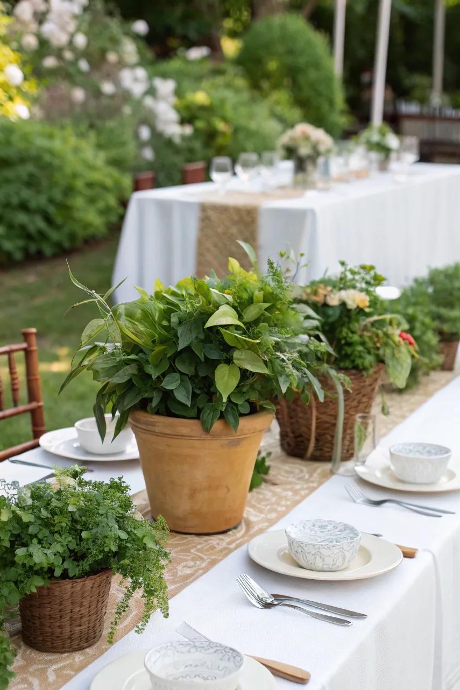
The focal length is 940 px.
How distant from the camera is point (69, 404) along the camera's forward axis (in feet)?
15.1

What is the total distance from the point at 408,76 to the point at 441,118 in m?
5.72

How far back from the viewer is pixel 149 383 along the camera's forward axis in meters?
1.53

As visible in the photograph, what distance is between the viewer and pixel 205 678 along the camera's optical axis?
1079 millimetres

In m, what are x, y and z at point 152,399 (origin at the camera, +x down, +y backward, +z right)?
(0.09, -1.54, -0.13)

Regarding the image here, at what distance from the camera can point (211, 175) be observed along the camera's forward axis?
4.67m

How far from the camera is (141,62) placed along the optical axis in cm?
984

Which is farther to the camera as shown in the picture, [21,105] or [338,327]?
[21,105]

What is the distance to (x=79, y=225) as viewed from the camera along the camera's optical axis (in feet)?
23.0

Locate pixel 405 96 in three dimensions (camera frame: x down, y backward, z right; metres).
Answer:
(-4.74, -17.95, 3.36)

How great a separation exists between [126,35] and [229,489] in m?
8.60

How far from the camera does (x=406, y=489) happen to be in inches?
68.1

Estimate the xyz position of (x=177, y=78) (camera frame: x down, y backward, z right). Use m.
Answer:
(-2.72, -9.68, -0.54)

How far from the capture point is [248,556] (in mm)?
1520

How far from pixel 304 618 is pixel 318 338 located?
33.0 inches

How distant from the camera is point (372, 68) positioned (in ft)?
58.4

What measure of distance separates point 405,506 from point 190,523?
0.40 m

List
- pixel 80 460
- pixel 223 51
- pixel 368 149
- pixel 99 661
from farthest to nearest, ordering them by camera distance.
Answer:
pixel 223 51
pixel 368 149
pixel 80 460
pixel 99 661

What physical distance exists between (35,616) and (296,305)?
2.77 feet

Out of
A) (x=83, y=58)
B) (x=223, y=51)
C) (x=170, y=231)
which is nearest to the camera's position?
(x=170, y=231)

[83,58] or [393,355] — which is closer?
[393,355]

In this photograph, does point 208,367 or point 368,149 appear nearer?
point 208,367

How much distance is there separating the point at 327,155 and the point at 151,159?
3976mm
